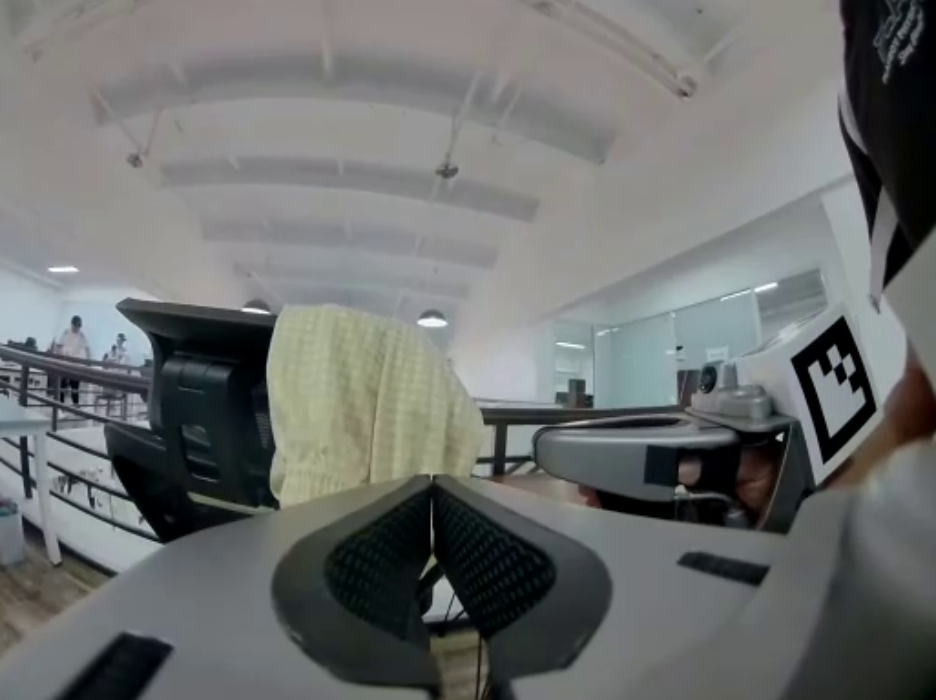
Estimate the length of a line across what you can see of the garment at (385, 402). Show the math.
Real span ≈ 12.1 cm
Edge pixels: (269, 407), (474, 399)
Apparent span = √((474 - 269)² + (407 - 399)²) = 205 px
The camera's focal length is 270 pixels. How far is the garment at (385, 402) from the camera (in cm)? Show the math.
Distance = focal length × real span / apparent span = 270 × 12.1 / 205 = 15.9 cm
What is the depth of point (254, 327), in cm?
15.7
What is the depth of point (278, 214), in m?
3.588
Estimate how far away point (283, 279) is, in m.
5.020
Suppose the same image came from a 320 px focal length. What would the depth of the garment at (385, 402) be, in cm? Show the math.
Distance = focal length × real span / apparent span = 320 × 12.1 / 205 = 18.9 cm
